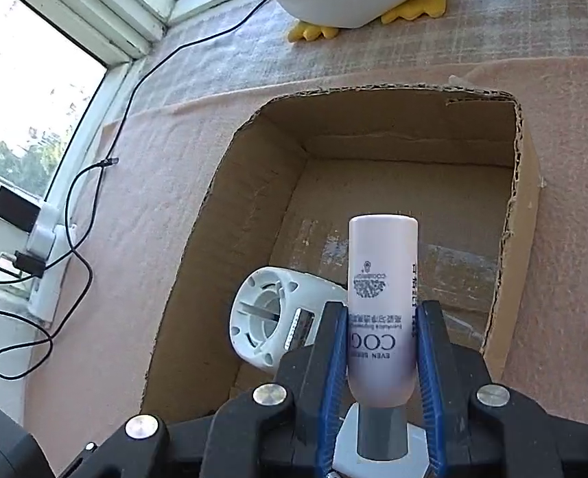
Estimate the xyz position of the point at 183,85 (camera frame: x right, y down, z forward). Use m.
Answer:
(-0.138, -0.178, 0.473)

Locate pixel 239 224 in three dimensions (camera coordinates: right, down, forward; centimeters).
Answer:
(-3.4, -0.8, 26.2)

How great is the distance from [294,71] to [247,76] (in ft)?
0.21

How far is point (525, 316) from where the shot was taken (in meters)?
0.17

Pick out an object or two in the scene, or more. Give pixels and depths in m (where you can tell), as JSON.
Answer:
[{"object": "cardboard box", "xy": [520, 222]}, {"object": "bottle", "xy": [381, 298], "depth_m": 0.111}]

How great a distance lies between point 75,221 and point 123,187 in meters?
0.12

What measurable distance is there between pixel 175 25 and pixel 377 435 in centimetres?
63.7

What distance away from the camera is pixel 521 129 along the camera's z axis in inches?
5.45

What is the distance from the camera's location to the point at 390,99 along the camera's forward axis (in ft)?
0.63

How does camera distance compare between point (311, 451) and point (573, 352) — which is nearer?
point (311, 451)

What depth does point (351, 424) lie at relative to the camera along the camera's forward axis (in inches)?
7.19

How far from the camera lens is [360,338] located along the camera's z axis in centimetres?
11.1

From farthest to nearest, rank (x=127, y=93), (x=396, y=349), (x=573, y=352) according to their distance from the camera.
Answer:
1. (x=127, y=93)
2. (x=573, y=352)
3. (x=396, y=349)

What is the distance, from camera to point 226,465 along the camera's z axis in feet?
0.21

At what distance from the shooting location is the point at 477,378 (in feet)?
0.27

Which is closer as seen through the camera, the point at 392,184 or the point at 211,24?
the point at 392,184

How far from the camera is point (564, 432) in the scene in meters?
0.06

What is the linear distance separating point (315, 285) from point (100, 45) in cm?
59.3
